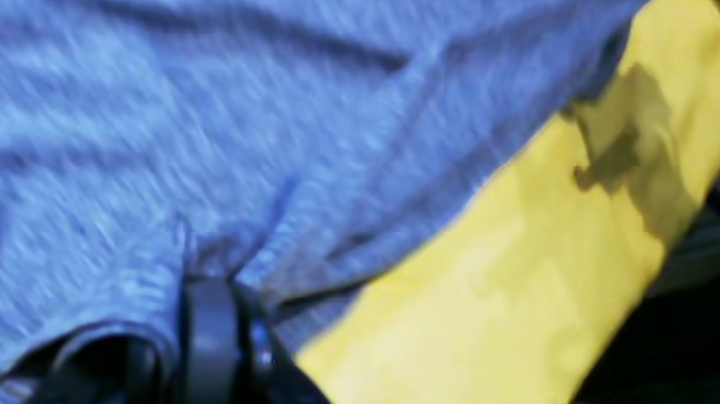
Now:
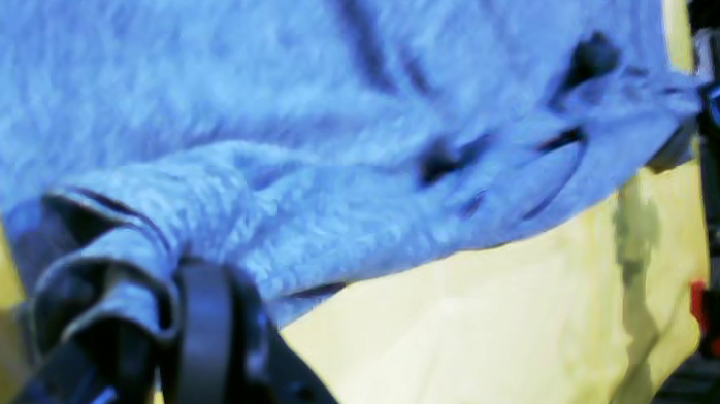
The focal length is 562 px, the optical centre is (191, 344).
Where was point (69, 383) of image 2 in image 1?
on the gripper
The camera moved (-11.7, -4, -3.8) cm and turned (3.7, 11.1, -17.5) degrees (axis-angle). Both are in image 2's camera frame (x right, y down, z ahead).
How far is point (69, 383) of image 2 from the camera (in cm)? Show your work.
Same point in image 1: it moves with the camera, so can't triangulate
Depth by eye ≈ 8.9 cm
